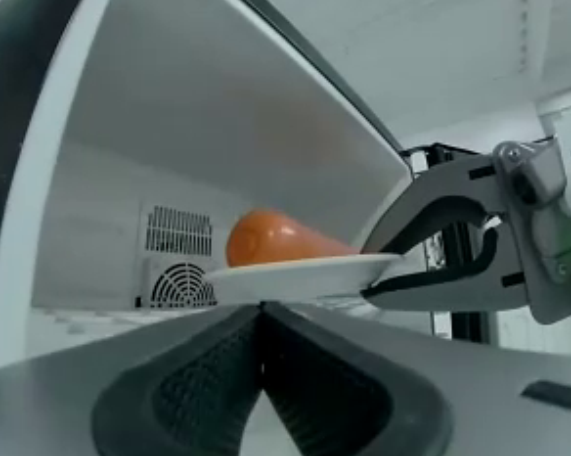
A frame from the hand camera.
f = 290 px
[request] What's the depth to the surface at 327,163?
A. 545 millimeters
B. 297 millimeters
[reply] B
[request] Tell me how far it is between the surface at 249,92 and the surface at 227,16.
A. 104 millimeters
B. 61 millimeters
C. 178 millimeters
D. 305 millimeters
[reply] B
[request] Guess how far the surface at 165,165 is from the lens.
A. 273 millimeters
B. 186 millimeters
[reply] A
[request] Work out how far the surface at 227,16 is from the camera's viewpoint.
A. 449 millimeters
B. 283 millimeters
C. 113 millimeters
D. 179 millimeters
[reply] C
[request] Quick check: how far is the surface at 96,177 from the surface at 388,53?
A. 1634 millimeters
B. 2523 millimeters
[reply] B
